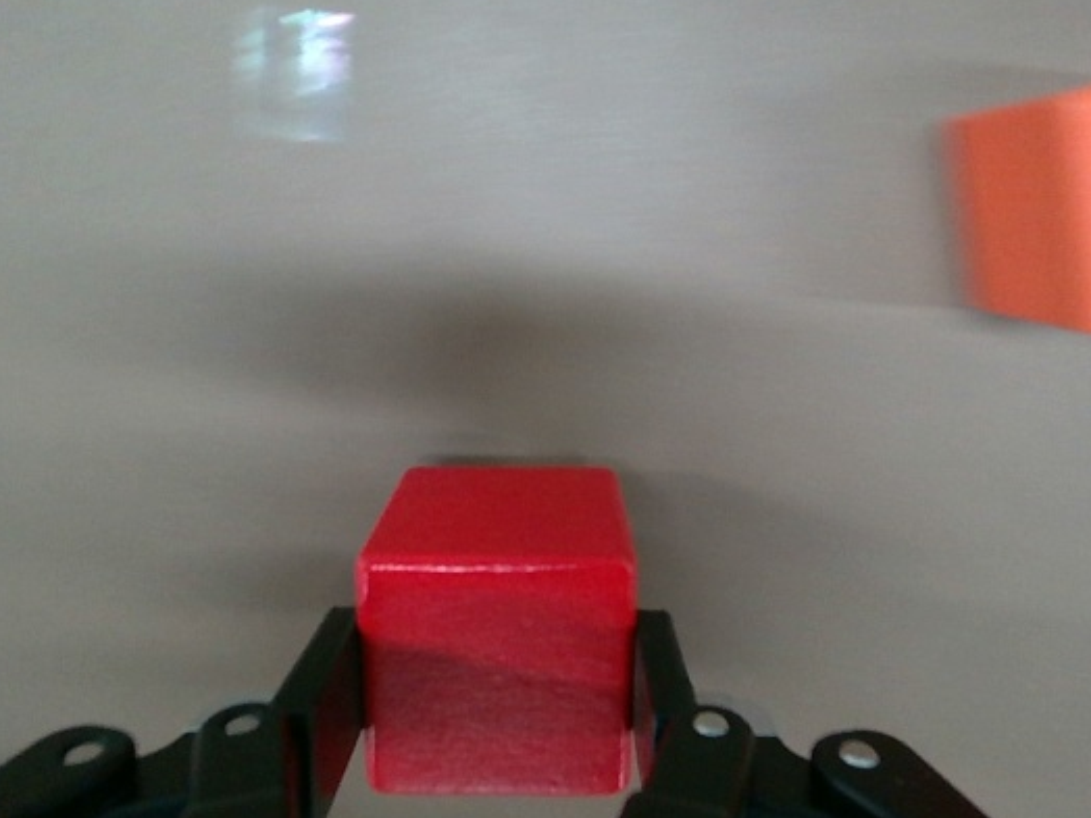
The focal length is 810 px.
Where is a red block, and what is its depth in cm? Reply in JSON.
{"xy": [496, 604], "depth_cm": 14.3}
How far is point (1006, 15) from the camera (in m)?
0.189
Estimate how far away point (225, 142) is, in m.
0.188
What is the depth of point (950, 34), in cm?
18.9
